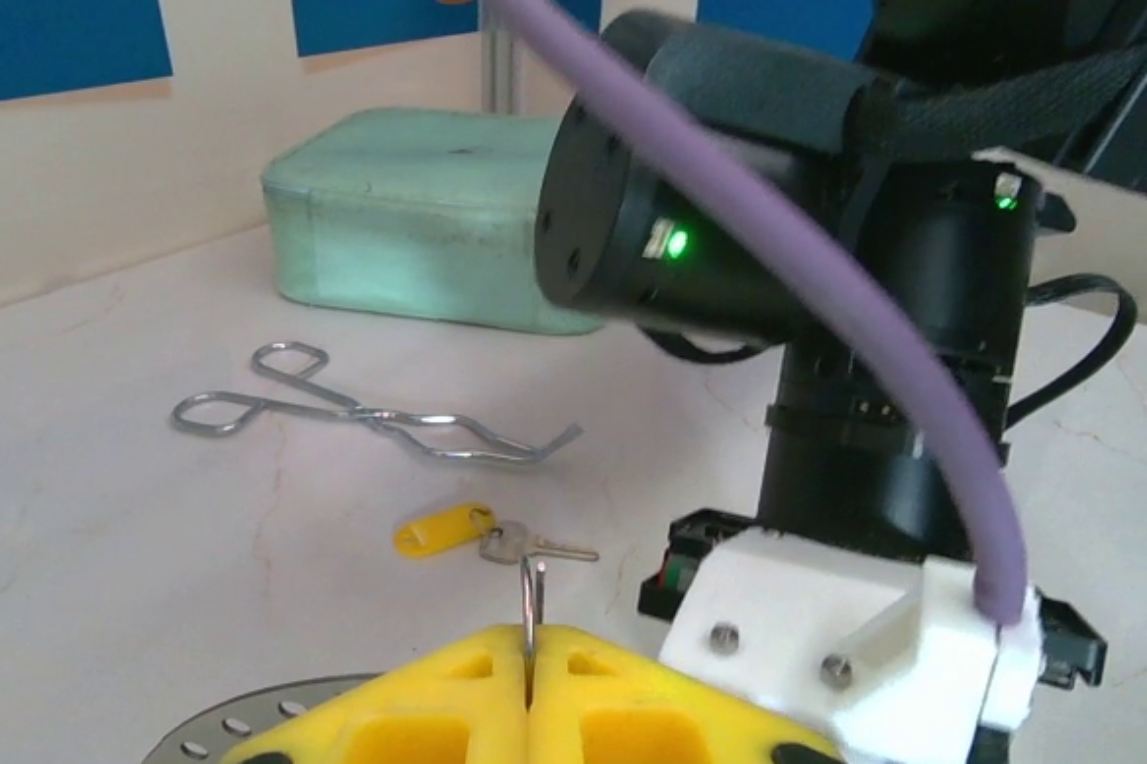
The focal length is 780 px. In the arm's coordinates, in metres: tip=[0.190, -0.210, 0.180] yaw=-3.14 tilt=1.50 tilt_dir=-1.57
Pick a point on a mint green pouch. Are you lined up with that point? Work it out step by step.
Mint green pouch: pixel (403, 209)
Going straight down, the gripper lands: below the image
Error right in the image ≈ -0.080 m
Error up in the image ≈ 0.429 m
Image right, in the arm's axes = (cos(yaw), sin(yaw)) = (cos(-3.14), sin(-3.14)) = (-1.000, -0.002)
Image up, in the arm's axes = (-sin(yaw), cos(yaw)) = (0.002, -1.000)
Move = error right × image right + error up × image up = -0.080 × (-1.000, -0.002) + 0.429 × (0.002, -1.000) = (0.081, -0.429) m
Target = tip + move = (0.190, -0.210) + (0.081, -0.429) = (0.271, -0.639) m
Distance to move = √(0.081² + (-0.429)²) = 0.437 m
Lined up (within 0.02 m)? 0.437 ≥ 0.02, so no
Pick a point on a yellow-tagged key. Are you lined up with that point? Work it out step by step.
Yellow-tagged key: pixel (446, 529)
Going straight down, the gripper lands: below the image
Error right in the image ≈ -0.035 m
Error up in the image ≈ 0.213 m
Image right, in the arm's axes = (cos(yaw), sin(yaw)) = (cos(-3.14), sin(-3.14)) = (-1.000, -0.002)
Image up, in the arm's axes = (-sin(yaw), cos(yaw)) = (0.002, -1.000)
Move = error right × image right + error up × image up = -0.035 × (-1.000, -0.002) + 0.213 × (0.002, -1.000) = (0.035, -0.213) m
Target = tip + move = (0.190, -0.210) + (0.035, -0.213) = (0.225, -0.423) m
Distance to move = √(0.035² + (-0.213)²) = 0.216 m
Lined up (within 0.02 m)? 0.216 ≥ 0.02, so no
